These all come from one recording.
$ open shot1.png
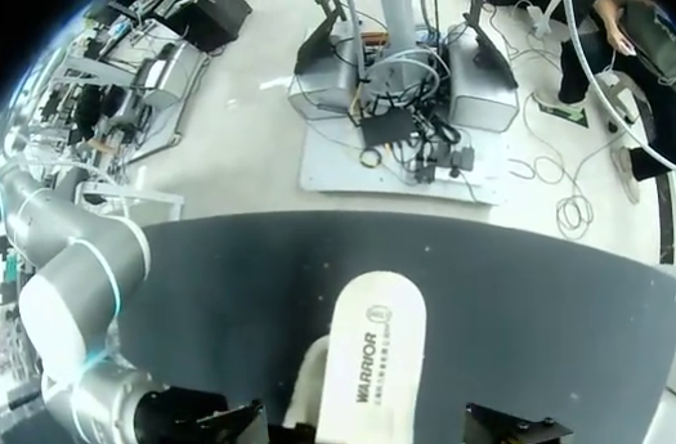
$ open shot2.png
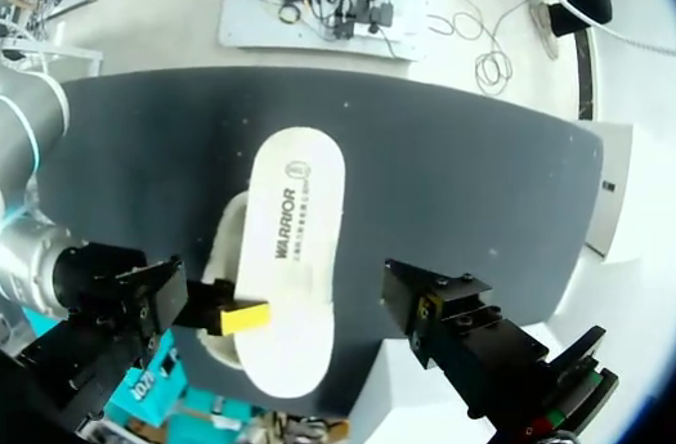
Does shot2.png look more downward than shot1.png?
Yes
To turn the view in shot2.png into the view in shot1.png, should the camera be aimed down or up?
Up
